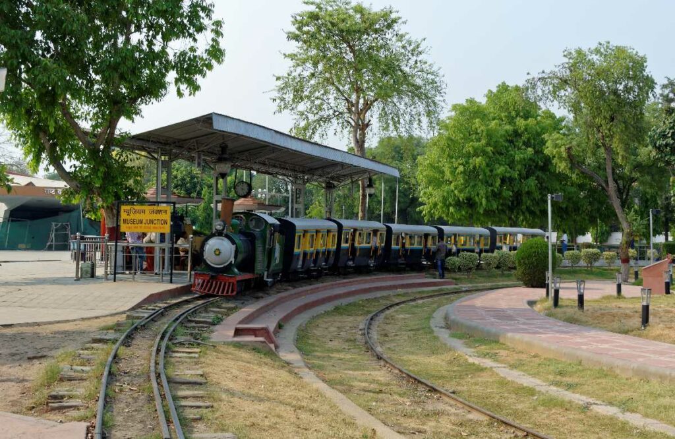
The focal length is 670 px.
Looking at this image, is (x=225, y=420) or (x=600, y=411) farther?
(x=600, y=411)

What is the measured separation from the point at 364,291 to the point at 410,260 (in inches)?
350

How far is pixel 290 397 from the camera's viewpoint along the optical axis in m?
8.22

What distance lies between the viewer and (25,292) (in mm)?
15844

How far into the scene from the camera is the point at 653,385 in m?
8.69

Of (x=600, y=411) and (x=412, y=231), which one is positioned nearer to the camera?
(x=600, y=411)

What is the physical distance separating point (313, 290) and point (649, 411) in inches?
577

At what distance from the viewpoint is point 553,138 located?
33.1m

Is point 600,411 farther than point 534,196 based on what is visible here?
No

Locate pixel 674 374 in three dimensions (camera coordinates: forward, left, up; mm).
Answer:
(8719, -4376, -2015)

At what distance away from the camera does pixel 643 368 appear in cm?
911

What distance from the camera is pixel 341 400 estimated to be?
848 cm

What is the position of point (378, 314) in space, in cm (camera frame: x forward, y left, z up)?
(1859, -112, -264)

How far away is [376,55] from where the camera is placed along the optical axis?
33406 millimetres

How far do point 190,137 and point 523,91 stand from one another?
53.6ft

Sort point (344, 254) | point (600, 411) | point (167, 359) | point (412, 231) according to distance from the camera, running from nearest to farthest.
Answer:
point (600, 411)
point (167, 359)
point (344, 254)
point (412, 231)

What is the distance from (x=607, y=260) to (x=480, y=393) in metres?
32.0

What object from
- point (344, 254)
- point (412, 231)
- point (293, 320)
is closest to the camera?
point (293, 320)

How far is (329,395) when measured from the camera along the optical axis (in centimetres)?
870

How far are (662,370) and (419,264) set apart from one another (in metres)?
24.6

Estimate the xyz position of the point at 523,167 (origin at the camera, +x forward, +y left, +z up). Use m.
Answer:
(38.19, -10.55, 2.98)

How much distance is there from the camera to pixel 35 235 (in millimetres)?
44625

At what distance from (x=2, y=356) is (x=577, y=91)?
26035 mm
